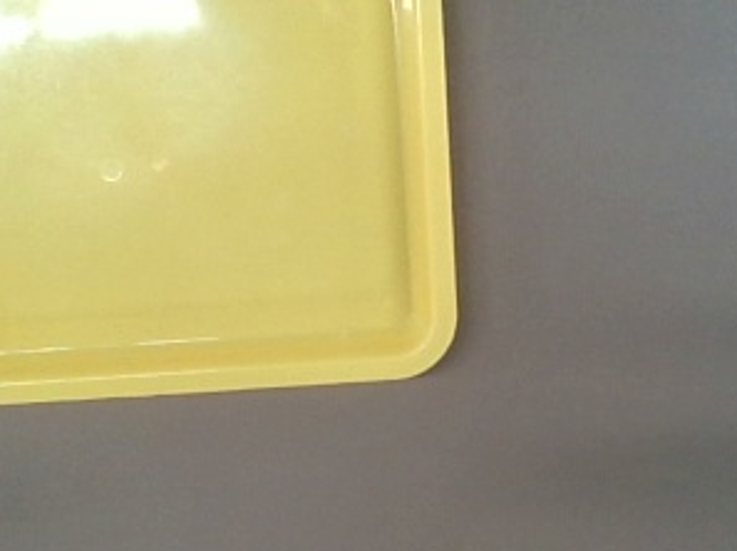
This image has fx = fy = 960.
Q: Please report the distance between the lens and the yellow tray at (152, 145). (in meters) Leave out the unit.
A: 0.566
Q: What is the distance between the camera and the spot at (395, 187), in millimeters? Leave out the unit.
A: 569
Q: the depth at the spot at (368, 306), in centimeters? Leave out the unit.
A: 58.0
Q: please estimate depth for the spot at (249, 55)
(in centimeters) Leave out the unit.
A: 55.8
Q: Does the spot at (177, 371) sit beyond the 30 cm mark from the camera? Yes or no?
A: Yes.
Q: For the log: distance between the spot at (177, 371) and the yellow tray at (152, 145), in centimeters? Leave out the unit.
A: 13.4
